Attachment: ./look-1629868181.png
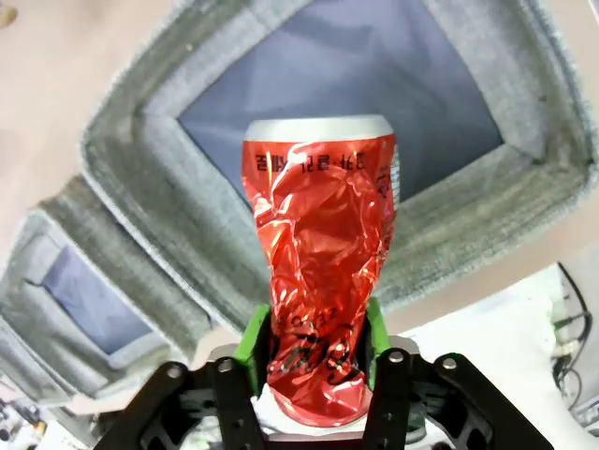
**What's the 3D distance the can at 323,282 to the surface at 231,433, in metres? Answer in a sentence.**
My estimate is 0.056 m.

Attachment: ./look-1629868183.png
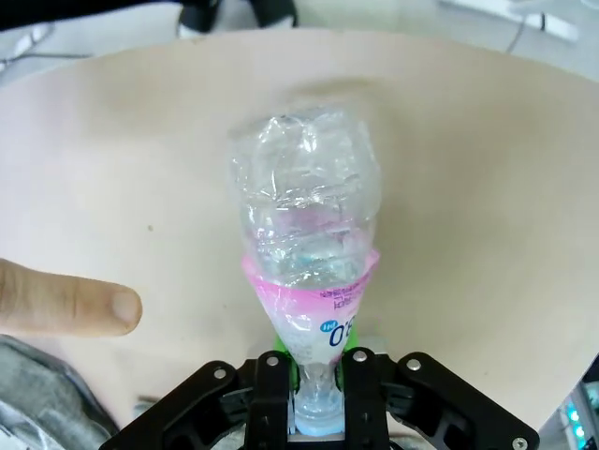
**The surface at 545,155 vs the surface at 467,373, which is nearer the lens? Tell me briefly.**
The surface at 545,155, it seems.

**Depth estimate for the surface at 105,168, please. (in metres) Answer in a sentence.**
I'd estimate 0.163 m.

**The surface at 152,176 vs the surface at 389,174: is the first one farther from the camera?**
yep

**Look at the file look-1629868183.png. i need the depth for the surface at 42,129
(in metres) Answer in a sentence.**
It's about 0.158 m away.

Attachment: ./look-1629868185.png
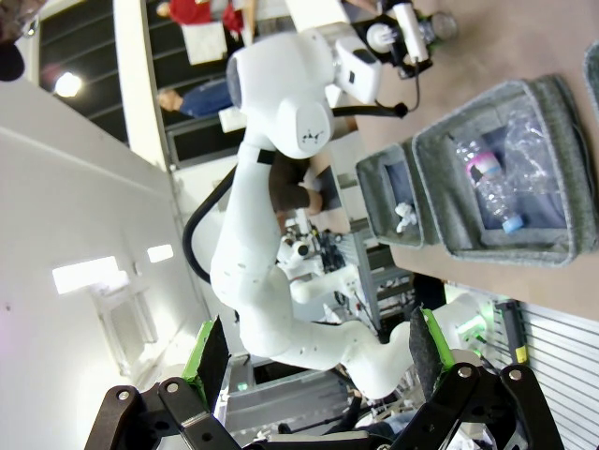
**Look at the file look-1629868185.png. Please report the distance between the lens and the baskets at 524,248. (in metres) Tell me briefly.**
0.402 m.

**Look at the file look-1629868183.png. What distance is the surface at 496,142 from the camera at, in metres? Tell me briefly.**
Roughly 0.123 m from the viewpoint.

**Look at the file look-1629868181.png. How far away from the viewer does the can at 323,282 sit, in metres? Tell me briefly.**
Depth: 0.113 m.

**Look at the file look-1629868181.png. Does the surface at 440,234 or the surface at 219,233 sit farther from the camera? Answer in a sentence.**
I'd go with the surface at 219,233.

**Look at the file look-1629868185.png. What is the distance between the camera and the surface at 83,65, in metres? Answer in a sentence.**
The depth is 4.996 m.

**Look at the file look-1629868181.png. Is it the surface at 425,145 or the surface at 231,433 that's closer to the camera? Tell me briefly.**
Closer: the surface at 231,433

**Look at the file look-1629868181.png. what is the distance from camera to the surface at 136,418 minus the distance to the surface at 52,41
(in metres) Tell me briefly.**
-0.164 m, approximately.

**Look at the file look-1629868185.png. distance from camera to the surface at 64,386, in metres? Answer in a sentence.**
It's about 1.621 m away.

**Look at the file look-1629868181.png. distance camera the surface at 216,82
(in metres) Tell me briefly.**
Looks like 0.238 m.

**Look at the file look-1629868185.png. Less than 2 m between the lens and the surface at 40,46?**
nope

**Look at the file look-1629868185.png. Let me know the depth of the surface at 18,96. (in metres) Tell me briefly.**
Depth: 1.689 m.

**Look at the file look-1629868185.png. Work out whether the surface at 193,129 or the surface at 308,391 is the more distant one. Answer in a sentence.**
The more distant is the surface at 193,129.

